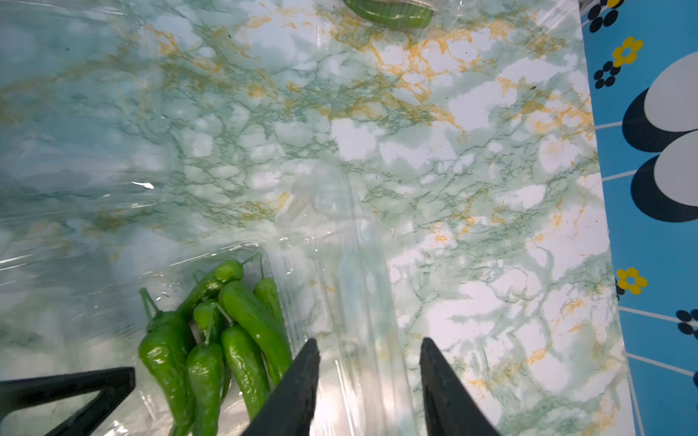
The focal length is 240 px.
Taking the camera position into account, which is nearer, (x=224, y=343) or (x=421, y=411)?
(x=224, y=343)

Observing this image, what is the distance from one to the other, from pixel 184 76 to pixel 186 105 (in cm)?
2.7

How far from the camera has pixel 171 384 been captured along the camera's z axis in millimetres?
168

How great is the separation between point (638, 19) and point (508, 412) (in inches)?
18.52

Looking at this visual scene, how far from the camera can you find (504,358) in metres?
0.260

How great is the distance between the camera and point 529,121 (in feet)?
0.994

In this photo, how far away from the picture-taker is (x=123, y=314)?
200 mm

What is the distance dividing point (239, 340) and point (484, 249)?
0.818 ft

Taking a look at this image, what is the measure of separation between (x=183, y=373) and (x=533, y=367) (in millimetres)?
330

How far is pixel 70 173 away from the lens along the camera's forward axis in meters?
0.203

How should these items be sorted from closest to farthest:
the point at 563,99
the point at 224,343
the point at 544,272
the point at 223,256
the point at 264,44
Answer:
the point at 224,343, the point at 223,256, the point at 264,44, the point at 544,272, the point at 563,99

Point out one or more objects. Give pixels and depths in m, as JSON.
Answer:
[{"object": "peppers", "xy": [212, 339], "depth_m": 0.182}]

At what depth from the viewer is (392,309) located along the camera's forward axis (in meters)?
0.243

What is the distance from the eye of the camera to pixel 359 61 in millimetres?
266

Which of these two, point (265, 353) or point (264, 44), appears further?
point (264, 44)

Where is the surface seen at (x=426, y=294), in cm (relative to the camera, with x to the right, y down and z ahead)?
(6.9, 7.7, 25.2)

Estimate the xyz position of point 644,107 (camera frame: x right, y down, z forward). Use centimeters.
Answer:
(35.3, -12.4, 30.2)

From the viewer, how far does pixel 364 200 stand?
25.0cm
